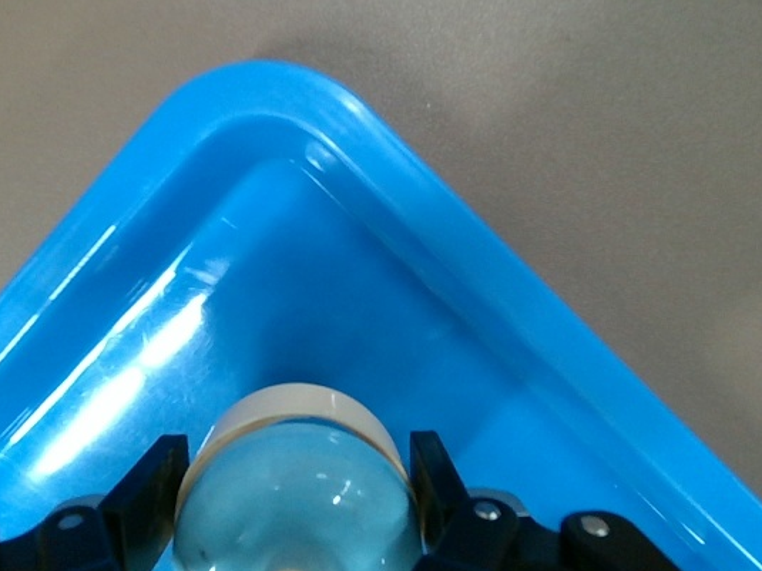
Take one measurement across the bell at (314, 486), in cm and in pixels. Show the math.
Actual size ≈ 5.2 cm
Endpoints: (181, 486), (409, 486)
Apparent size = 409 − 181 = 228 px
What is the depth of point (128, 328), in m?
0.170
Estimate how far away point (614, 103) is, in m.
0.157
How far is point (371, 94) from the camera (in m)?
0.161
